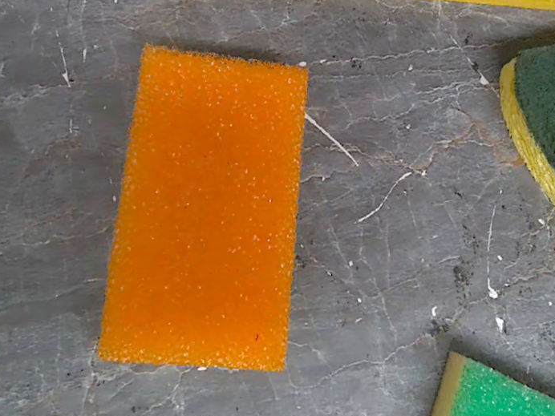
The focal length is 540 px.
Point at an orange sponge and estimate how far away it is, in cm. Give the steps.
Location: (196, 306)
Edges: (119, 202), (295, 220)
Apparent size = √((295 - 119)² + (220 - 202)²) = 177 px
Physical size ≈ 6.7 cm
Depth = focal length × physical size / apparent size = 540 × 6.7 / 177 = 20.4 cm
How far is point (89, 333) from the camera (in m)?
0.21
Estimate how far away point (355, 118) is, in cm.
24.9
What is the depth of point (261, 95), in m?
0.22
